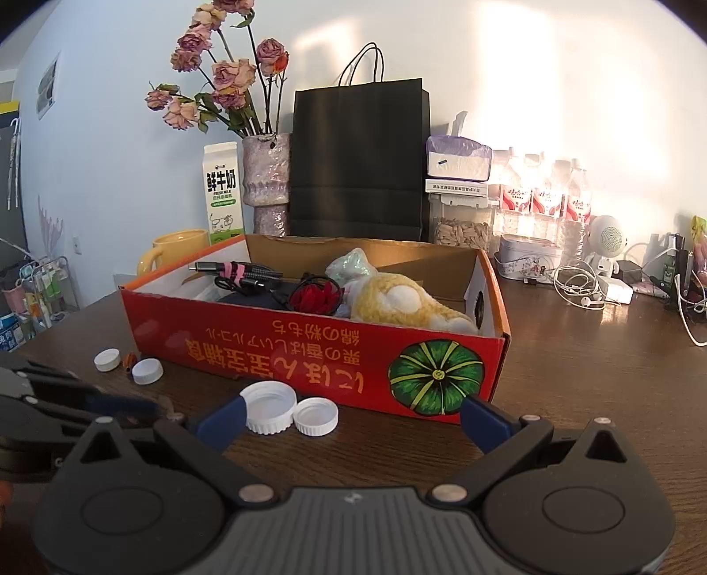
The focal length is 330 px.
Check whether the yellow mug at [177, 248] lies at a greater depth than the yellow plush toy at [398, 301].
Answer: Yes
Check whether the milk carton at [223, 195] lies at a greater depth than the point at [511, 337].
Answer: Yes
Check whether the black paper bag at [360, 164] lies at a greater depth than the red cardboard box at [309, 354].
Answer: Yes
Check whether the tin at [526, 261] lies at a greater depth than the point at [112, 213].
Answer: No
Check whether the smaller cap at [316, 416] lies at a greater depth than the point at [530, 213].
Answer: No
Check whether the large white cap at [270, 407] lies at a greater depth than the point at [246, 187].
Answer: No
